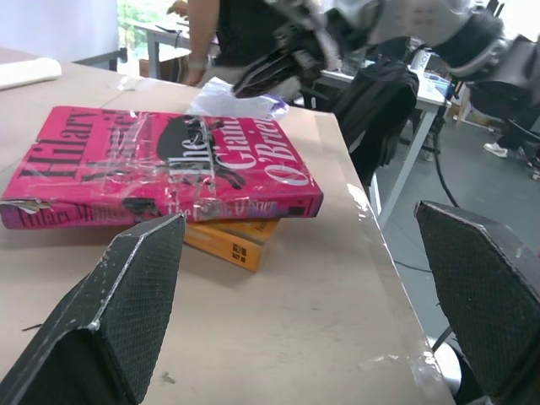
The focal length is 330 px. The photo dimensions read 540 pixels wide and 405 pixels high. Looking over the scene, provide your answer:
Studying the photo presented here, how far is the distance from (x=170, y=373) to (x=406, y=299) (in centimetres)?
19.9

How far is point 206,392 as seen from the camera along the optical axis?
7.33 inches

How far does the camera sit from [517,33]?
1.021 ft

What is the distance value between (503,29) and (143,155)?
1.155ft

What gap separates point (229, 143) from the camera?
1.106 ft

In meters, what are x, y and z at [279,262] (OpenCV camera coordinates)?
(0.008, 0.052, 0.293)

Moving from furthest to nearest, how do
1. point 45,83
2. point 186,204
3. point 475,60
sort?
point 45,83 → point 475,60 → point 186,204

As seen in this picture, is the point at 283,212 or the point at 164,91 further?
the point at 164,91

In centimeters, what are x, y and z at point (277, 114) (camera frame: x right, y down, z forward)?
(1.0, -14.3, 53.4)

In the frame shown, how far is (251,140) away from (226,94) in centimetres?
20.3

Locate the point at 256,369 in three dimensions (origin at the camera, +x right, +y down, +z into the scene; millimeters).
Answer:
(-8, 102, 204)

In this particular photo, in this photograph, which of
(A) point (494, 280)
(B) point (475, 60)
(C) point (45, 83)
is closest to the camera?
(A) point (494, 280)

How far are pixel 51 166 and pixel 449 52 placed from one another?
1.230 ft

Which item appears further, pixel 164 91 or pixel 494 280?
pixel 164 91

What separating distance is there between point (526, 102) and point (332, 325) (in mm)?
288

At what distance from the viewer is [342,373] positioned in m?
0.214

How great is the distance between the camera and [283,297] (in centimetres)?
25.9

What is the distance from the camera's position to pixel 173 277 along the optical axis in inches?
3.55

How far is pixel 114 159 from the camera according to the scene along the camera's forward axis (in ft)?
0.922

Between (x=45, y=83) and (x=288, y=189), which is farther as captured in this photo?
(x=45, y=83)

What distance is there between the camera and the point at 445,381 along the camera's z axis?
0.739ft

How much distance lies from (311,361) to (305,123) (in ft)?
1.638

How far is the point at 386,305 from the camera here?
275mm
